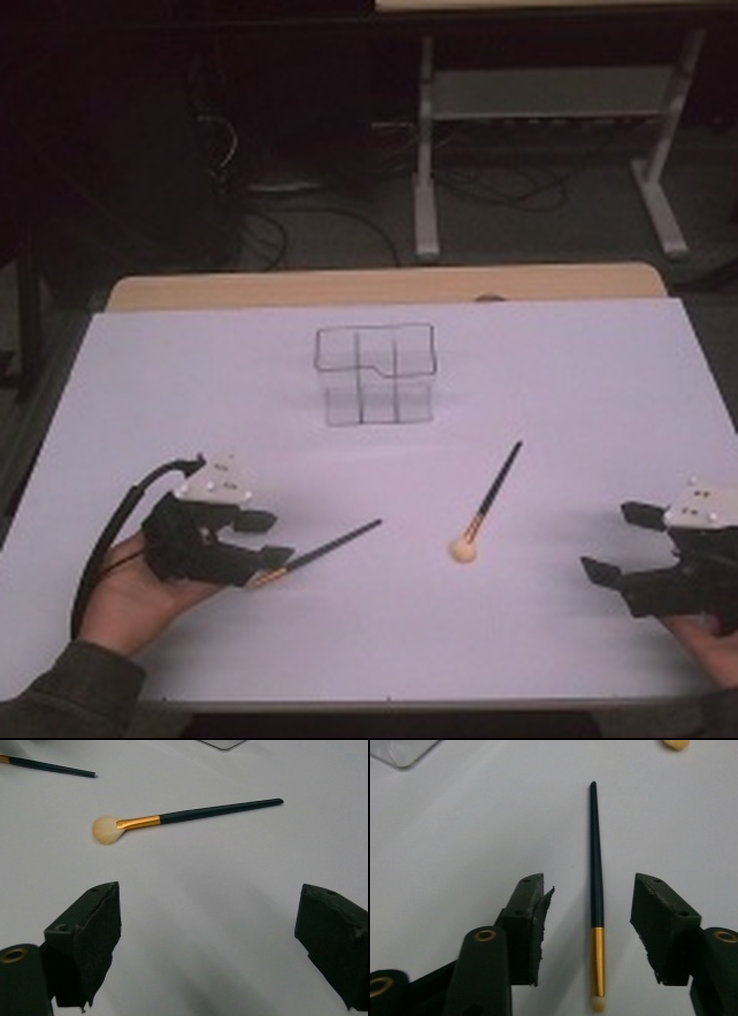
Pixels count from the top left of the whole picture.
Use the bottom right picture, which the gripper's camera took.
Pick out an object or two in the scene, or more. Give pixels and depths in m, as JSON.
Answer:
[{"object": "thin brush", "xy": [597, 907], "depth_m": 0.145}, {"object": "matte white table", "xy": [439, 844], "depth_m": 0.167}]

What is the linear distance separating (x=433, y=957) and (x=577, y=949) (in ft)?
0.26

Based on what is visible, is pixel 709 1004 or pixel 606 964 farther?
pixel 606 964

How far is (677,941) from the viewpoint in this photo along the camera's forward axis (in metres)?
0.07

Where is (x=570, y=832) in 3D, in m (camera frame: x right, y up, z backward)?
(0.012, 0.031, -0.170)

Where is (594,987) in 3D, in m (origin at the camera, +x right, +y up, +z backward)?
(0.021, -0.057, -0.129)

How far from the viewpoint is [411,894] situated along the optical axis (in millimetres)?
153

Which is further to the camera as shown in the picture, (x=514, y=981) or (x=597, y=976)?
(x=597, y=976)

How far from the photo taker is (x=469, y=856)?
6.41 inches

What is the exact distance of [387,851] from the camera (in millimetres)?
165

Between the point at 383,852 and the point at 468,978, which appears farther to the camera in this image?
the point at 383,852

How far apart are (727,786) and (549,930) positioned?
17.7cm

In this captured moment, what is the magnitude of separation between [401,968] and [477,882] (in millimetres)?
60

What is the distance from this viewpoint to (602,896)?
150 millimetres

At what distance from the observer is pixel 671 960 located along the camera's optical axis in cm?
7.4

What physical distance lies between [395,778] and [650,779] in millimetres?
192

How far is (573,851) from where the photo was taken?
0.538ft

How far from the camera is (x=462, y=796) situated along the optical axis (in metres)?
0.18
